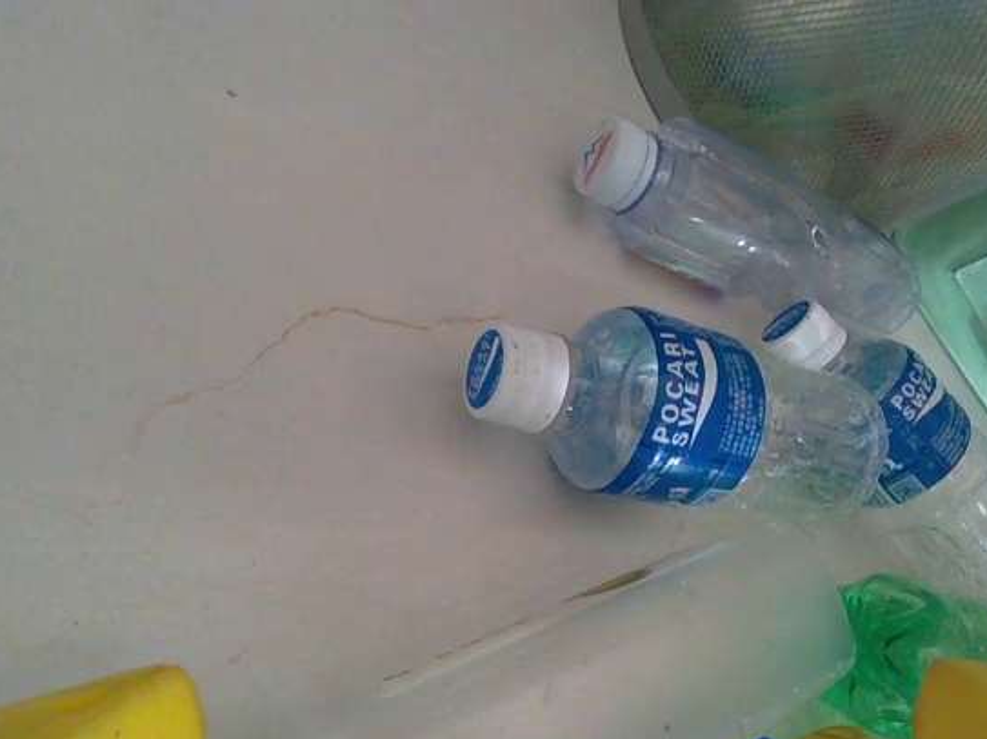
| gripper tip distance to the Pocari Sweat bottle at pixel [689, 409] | 0.134 m |
